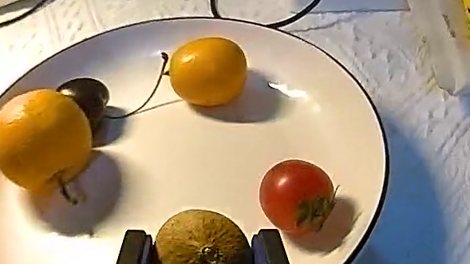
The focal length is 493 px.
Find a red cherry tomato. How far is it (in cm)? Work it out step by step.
Pixel: (297, 196)
Endpoints: (262, 177), (328, 217)
Apparent size = √((328 − 262)² + (217 − 177)²) = 77 px
Real size ≈ 2.7 cm
Distance = focal length × real size / apparent size = 493 × 2.7 / 77 = 17.3 cm
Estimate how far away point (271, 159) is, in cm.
20.9
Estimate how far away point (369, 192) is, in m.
0.16
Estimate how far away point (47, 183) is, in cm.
19.1
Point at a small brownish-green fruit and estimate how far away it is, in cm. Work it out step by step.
Pixel: (204, 255)
Endpoints: (155, 257), (251, 257)
Apparent size = 251 − 155 = 96 px
Real size ≈ 2.3 cm
Distance = focal length × real size / apparent size = 493 × 2.3 / 96 = 11.8 cm
